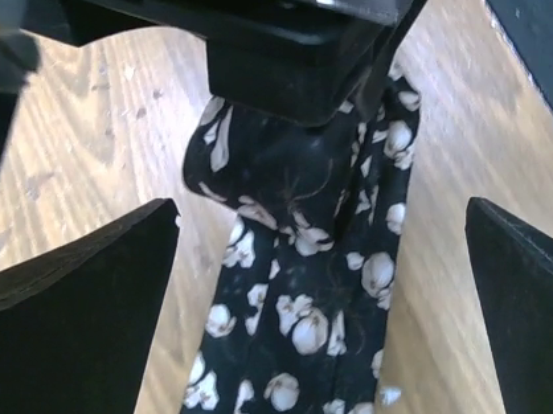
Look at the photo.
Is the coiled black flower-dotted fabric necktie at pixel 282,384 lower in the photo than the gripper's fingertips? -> yes
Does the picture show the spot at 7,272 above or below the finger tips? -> below
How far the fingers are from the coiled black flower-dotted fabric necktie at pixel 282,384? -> 3.5 inches
